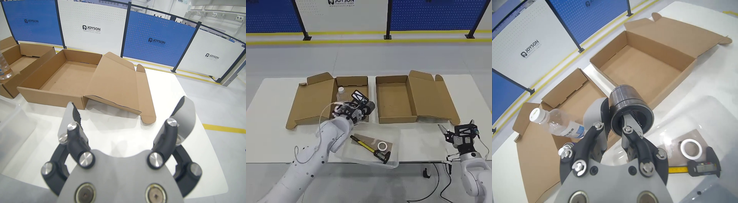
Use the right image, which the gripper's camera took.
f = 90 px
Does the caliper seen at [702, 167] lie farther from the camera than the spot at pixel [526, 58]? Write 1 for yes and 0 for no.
0
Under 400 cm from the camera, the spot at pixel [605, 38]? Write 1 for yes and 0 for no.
1
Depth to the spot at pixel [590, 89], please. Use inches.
15.8 in
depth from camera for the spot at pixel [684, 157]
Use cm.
22.5 cm
